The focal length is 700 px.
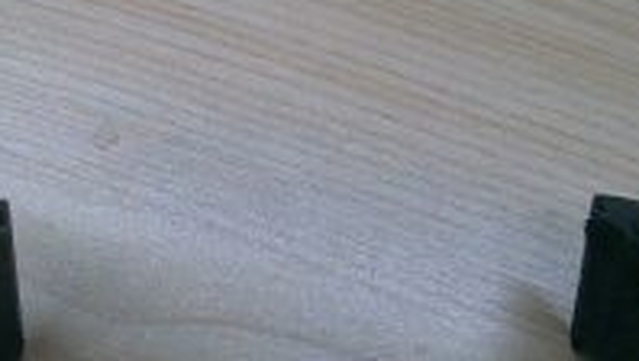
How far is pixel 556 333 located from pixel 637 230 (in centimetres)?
3.0

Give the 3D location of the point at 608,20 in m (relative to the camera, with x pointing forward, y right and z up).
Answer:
(0.141, 0.054, 0.030)

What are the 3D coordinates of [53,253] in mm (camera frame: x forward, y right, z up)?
(105, -42, -11)

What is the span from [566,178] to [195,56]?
0.068 m

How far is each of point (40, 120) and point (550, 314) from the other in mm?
88

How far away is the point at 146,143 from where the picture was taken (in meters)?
0.117

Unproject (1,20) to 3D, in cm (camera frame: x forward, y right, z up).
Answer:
(12.6, -6.0, 3.0)

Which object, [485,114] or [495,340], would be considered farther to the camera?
[485,114]

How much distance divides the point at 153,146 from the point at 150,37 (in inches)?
0.95

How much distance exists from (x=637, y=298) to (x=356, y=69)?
0.210 feet

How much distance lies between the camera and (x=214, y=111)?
12.1cm

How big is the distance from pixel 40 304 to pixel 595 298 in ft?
0.251

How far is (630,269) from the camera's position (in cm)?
8.4

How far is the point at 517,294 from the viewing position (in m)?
0.111

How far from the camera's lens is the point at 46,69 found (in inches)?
4.80

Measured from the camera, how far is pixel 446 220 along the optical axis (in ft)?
0.381

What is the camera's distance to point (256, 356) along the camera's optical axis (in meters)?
0.101

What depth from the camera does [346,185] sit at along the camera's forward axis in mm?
117

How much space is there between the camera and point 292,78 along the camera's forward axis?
0.127 meters

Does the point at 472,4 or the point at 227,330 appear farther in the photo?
the point at 472,4

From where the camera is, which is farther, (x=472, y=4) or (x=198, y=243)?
(x=472, y=4)
